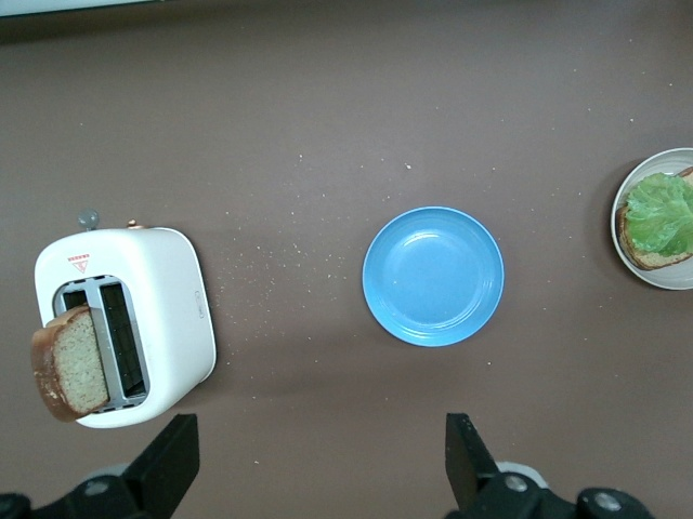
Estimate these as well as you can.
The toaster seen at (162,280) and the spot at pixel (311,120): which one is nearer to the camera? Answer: the toaster seen at (162,280)
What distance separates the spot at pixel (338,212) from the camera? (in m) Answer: 0.607 m
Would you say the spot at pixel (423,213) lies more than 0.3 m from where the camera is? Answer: yes
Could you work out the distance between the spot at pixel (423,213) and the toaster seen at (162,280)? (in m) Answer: 0.347 m
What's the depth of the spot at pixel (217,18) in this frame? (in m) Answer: 0.589 m
